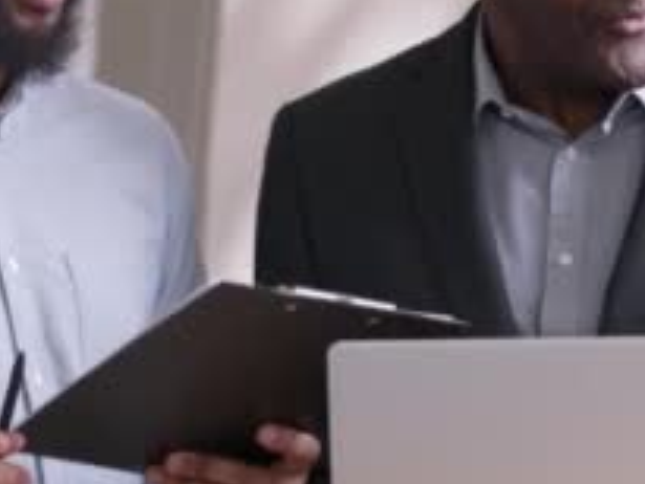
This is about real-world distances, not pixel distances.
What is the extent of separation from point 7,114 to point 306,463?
83 cm

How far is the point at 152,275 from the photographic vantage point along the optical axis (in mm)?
5818

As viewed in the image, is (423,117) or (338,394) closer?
(338,394)

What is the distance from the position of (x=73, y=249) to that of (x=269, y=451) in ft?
2.34

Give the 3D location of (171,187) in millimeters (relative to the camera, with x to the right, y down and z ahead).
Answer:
(-158, -58, 5902)

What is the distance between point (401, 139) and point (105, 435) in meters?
1.00

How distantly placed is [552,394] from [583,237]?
60.4 inches

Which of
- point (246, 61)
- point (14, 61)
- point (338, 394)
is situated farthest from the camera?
point (246, 61)

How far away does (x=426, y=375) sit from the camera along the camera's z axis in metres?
4.07

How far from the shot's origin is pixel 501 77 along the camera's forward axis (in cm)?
575

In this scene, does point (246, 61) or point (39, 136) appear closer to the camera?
point (39, 136)

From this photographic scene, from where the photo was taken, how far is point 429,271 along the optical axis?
5.51 meters

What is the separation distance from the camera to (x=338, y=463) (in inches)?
163

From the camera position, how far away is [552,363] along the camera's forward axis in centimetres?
407

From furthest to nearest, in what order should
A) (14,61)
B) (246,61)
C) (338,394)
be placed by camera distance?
(246,61)
(14,61)
(338,394)

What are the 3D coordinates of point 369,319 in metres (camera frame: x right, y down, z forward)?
(0.04, 0.06, 4.55)

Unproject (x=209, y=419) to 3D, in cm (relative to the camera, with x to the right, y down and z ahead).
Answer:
(-10, 15, 484)

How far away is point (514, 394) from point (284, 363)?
60 cm

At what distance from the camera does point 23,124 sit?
572cm

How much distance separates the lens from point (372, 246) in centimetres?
554

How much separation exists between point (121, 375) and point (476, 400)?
0.48 m

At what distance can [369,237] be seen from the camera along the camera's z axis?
5557 millimetres
